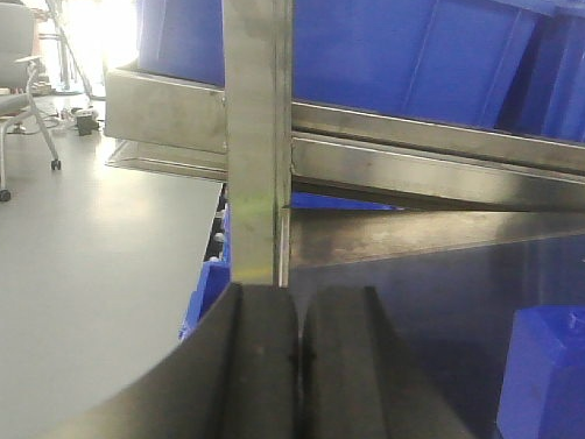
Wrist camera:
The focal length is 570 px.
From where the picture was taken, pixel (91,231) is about two thousand one hundred forty-seven millimetres away.
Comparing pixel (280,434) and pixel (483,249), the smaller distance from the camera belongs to pixel (280,434).
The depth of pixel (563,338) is two hundred fifty-one millimetres.
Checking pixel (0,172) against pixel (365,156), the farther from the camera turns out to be pixel (0,172).
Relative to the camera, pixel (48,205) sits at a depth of two thousand three hundred fifty-five millimetres.
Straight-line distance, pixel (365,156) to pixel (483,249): one hundred forty-three millimetres.
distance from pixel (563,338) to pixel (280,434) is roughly two hundred ten millimetres
